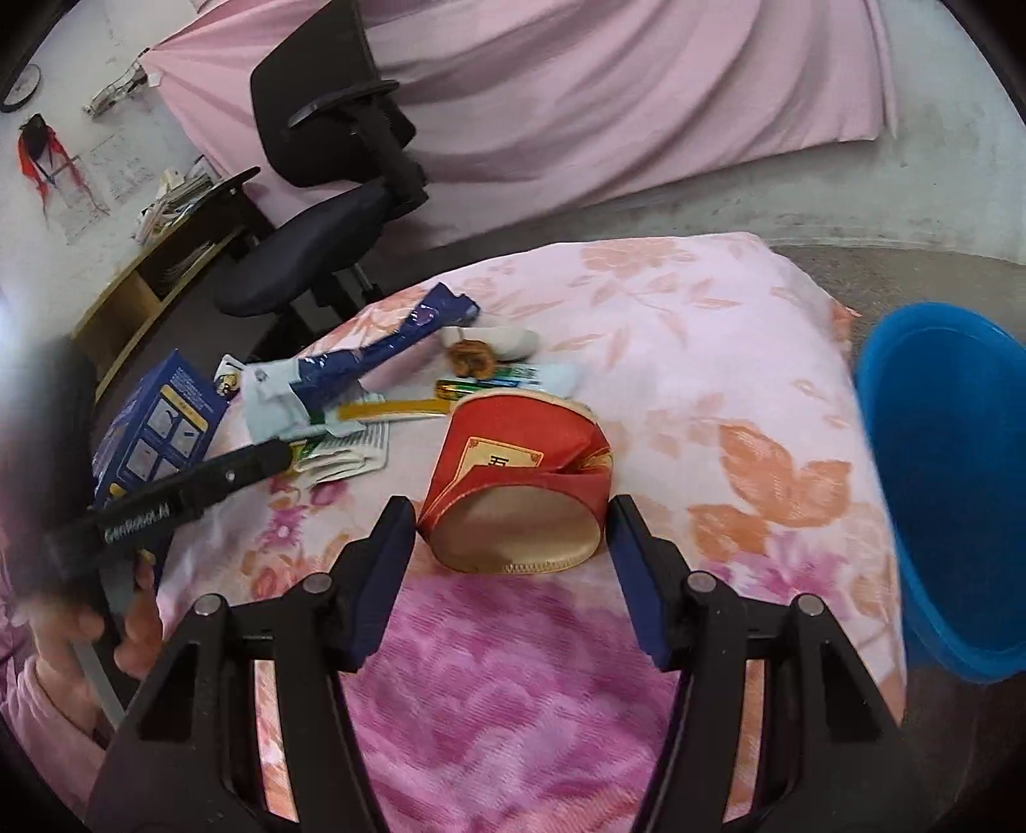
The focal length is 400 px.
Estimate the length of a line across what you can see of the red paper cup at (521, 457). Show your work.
Real span ≈ 6.4 cm
Endpoints: (504, 574), (531, 390)
Span in the image = sqrt((531 - 504)^2 + (574 - 390)^2) = 186 px
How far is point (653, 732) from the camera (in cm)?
7.3
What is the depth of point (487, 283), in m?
0.258
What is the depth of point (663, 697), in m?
0.079
